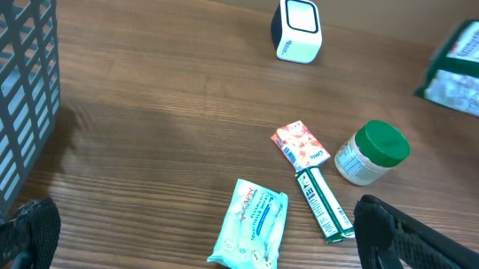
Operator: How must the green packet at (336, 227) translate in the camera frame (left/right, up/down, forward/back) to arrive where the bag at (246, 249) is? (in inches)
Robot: left by 4.6 in, down by 0.2 in, back by 1.8 in
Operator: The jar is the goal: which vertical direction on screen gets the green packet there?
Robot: up
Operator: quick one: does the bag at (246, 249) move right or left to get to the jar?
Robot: right
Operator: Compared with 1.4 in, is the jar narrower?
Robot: no
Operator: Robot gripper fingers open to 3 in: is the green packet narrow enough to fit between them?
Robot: yes
